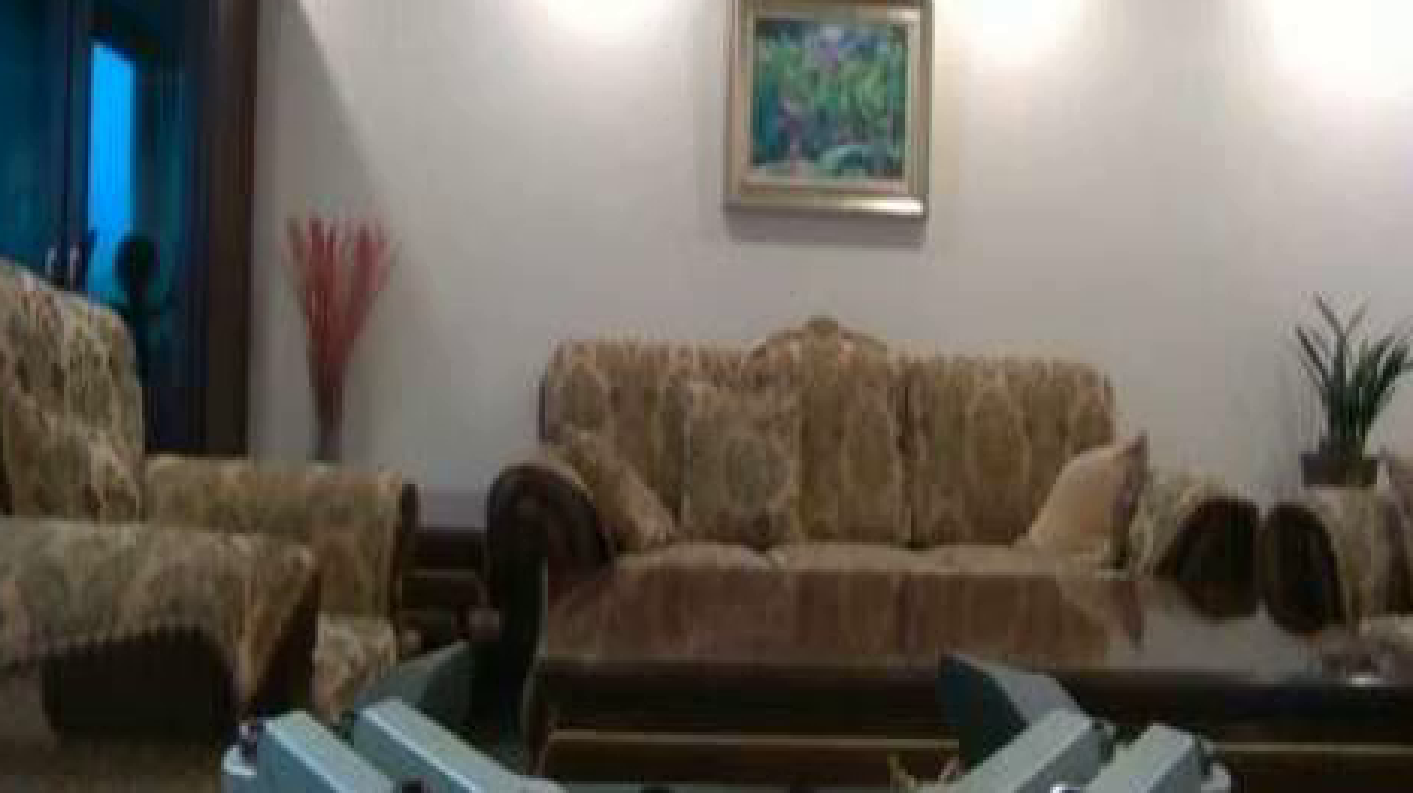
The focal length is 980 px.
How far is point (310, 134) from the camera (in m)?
3.704
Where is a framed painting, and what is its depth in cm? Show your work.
Location: (830, 95)
Opposite edges: (727, 98), (929, 105)
Apparent size = √((929 - 727)² + (105 - 98)²) = 202 px
True size ≈ 78.6 cm
Depth = focal length · true size / apparent size = 980 · 78.6 / 202 = 381.3 cm
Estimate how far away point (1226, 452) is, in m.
3.796
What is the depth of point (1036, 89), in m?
3.830
